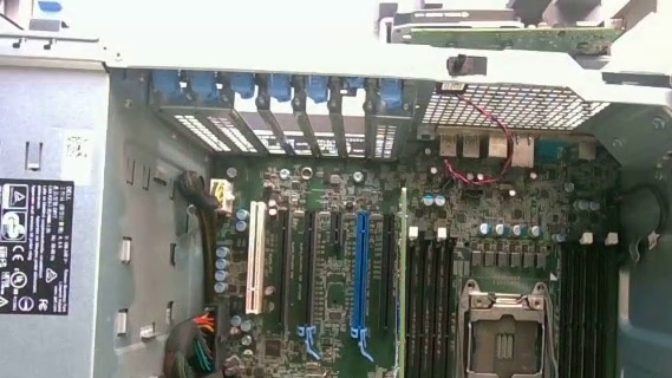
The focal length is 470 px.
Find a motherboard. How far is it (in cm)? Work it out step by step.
Position in the image: (437, 288)
Endpoints: (231, 312), (616, 317)
Size in pixels = √((616 - 231)² + (317 - 312)²) = 385 px
Actual size ≈ 30.6 cm
Depth = focal length × actual size / size in pixels = 470 × 30.6 / 385 = 37.4 cm
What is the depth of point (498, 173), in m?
0.372
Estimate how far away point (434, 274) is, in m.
0.366
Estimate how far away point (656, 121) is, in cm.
26.1
